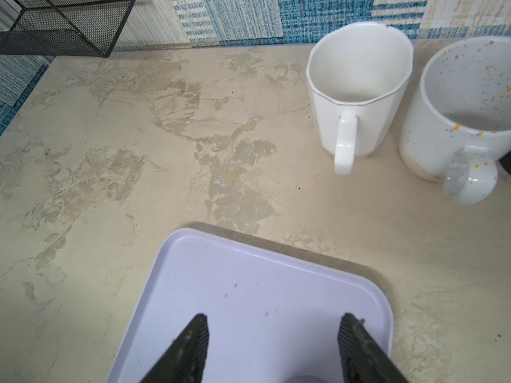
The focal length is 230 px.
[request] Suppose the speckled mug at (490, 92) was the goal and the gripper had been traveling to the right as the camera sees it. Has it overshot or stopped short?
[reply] Stopped short.
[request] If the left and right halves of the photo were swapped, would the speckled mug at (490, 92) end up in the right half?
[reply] No.
